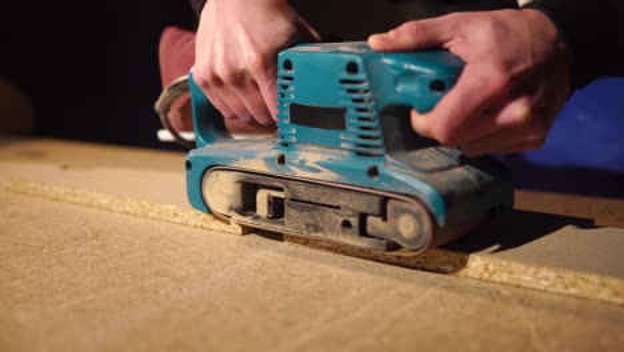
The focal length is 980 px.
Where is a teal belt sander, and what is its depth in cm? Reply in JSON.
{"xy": [348, 156], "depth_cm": 93.1}
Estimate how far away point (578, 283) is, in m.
0.884
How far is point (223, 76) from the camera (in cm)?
105.3
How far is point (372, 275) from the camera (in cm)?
94.4
